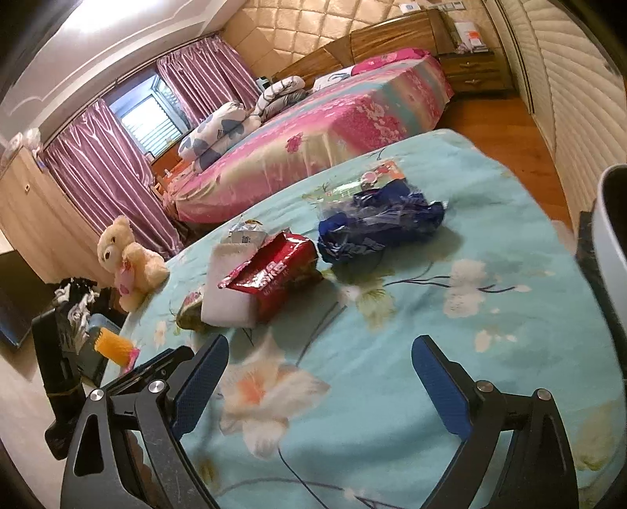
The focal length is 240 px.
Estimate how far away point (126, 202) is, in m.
1.607
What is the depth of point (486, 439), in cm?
4.2
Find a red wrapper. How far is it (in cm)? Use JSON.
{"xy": [284, 264], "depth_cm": 16.4}
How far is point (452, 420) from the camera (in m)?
0.063
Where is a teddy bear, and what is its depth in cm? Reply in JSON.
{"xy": [140, 269], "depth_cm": 40.6}
